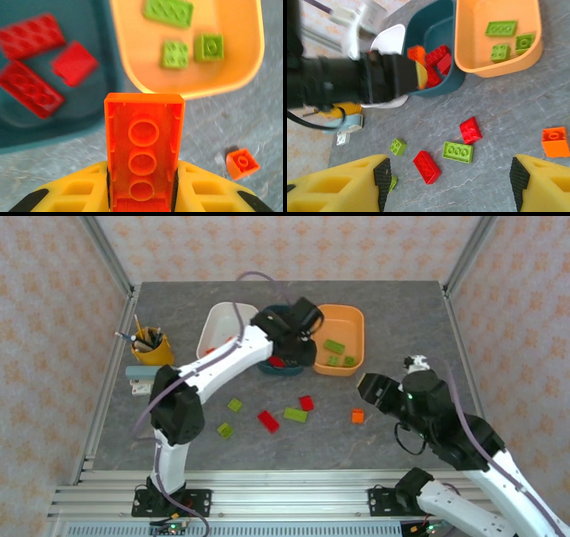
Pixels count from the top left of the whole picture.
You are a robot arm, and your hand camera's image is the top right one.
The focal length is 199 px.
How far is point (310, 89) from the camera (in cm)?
19.9
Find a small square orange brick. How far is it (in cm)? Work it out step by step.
Position in the image: (555, 141)
Edges: (554, 127), (557, 157)
Apparent span = √((557 − 554)² + (157 − 127)²) = 30 px
True span ≈ 4.3 cm
Depth = focal length × true span ÷ apparent span = 199 × 4.3 ÷ 30 = 28.5 cm
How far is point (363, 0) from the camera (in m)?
0.704
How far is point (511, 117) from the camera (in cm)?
35.6
